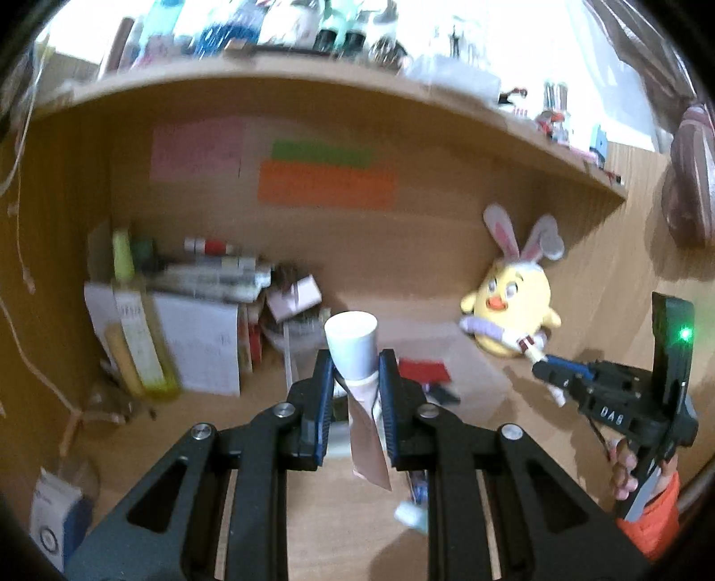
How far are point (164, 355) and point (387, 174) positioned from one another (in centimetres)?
40.3

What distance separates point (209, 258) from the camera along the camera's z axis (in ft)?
1.154

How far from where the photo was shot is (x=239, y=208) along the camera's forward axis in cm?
36.5

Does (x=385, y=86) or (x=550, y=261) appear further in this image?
(x=550, y=261)

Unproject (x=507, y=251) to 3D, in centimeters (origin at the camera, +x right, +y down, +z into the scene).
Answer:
(29.0, -7.3, 47.0)

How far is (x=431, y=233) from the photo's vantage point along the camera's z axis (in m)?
0.462

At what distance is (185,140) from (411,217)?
0.378 m

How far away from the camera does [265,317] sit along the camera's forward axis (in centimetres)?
37.6

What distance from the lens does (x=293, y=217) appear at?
1.293ft

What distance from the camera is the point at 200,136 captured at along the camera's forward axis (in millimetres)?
299

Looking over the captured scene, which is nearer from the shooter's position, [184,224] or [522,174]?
[184,224]

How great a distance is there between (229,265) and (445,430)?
1.120 feet

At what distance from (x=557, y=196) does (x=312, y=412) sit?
569mm

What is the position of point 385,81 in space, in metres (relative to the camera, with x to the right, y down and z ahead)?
(0.020, -0.146, 0.151)

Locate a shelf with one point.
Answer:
[313,76]

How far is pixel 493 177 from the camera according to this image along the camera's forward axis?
0.434m

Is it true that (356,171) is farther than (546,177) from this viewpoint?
No

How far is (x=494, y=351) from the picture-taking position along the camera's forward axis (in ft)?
1.462

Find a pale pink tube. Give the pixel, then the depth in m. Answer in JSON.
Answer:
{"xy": [357, 361], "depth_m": 0.109}
